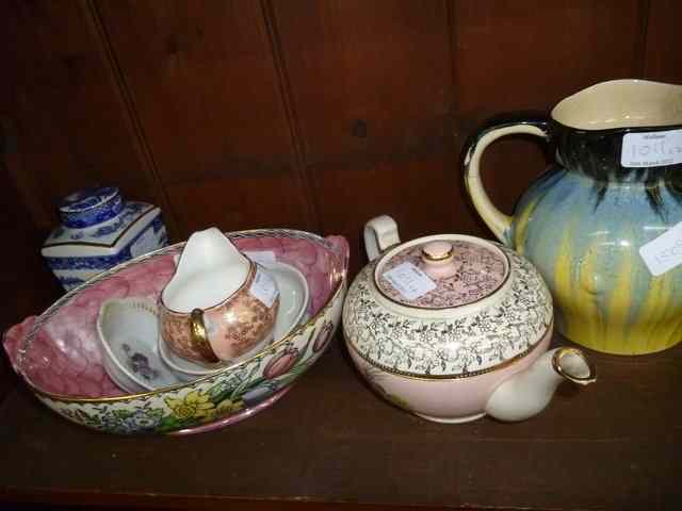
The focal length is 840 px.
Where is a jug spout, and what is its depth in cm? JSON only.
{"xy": [539, 384], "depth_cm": 54.7}
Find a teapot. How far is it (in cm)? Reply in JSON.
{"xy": [454, 328], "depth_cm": 54.8}
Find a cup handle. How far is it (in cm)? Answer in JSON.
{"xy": [474, 169], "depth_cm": 65.3}
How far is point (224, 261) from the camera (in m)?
0.671
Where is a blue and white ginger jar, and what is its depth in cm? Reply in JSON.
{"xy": [100, 234], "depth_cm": 70.8}
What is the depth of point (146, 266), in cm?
70.5
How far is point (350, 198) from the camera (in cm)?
73.3
